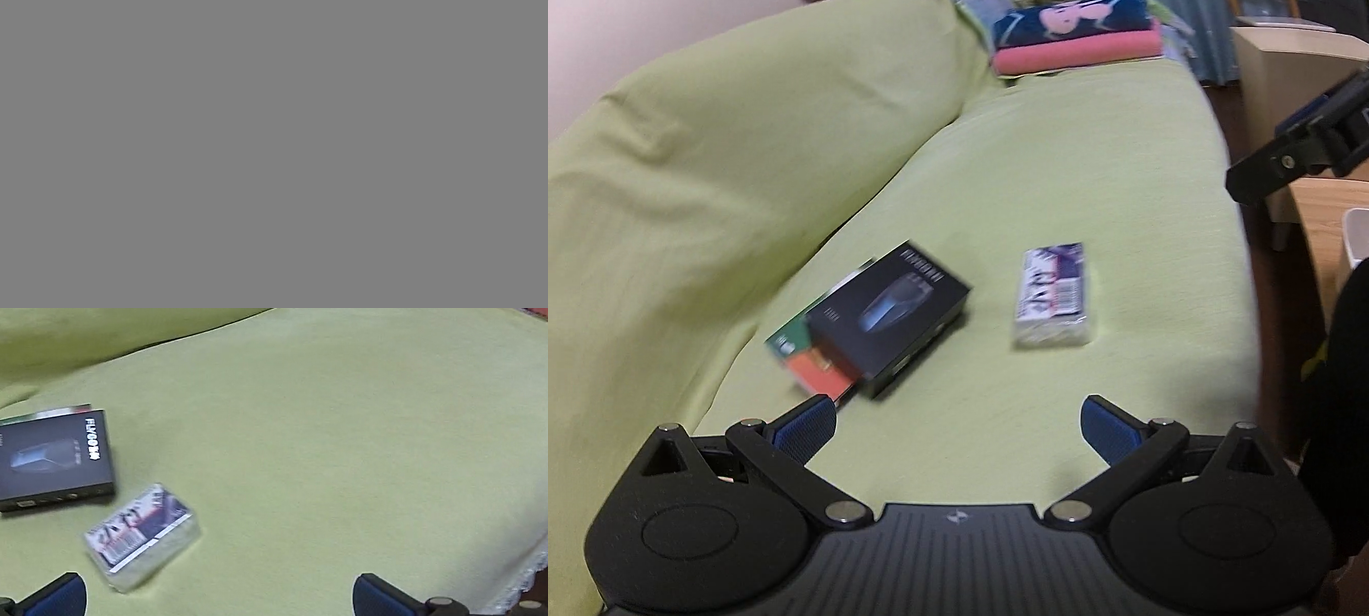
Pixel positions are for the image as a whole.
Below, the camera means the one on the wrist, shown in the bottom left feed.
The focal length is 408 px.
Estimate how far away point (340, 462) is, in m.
0.359
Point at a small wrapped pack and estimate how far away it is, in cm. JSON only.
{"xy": [143, 539], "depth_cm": 29.6}
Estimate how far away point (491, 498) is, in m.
0.308
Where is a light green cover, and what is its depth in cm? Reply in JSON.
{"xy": [311, 432], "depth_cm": 40.3}
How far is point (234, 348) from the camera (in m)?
0.613
